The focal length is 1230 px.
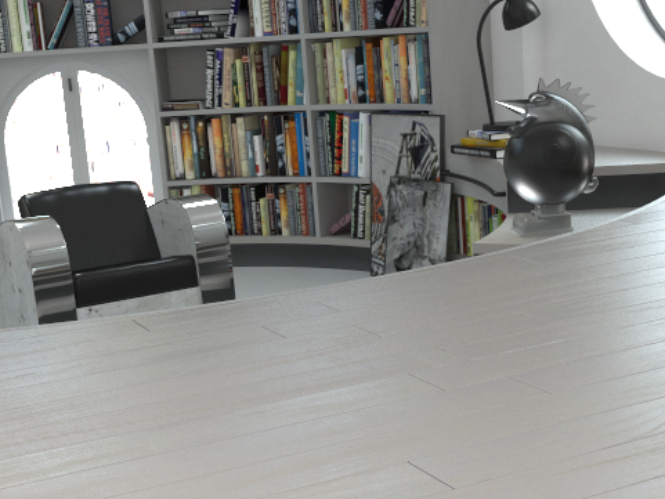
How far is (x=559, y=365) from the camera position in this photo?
215 centimetres

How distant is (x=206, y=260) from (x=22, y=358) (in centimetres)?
251

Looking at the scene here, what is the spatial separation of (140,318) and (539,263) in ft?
3.28

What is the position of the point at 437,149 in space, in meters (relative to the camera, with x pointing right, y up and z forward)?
(0.51, 0.49, 5.98)

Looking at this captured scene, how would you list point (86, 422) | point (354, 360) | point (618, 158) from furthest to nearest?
1. point (618, 158)
2. point (354, 360)
3. point (86, 422)

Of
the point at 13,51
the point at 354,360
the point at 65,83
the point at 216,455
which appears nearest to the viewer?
the point at 216,455

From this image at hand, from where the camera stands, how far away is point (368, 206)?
657 centimetres

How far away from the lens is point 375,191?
21.1 feet

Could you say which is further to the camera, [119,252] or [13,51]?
[13,51]

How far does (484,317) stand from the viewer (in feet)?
8.35

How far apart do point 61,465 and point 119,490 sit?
0.16m

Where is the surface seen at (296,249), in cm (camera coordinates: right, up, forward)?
(-20, 0, 691)

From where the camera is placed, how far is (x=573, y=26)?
569 centimetres

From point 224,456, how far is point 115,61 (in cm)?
574

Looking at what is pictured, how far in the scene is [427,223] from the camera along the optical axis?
600cm

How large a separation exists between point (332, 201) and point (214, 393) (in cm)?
478

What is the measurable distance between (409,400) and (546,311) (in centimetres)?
63

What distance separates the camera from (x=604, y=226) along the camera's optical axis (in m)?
3.52

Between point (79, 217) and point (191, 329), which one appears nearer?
point (191, 329)

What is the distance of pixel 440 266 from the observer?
311cm

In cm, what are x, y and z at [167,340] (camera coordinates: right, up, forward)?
(-34, -19, 255)

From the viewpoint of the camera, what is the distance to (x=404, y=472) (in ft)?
5.56

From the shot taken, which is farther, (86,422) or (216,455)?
(86,422)
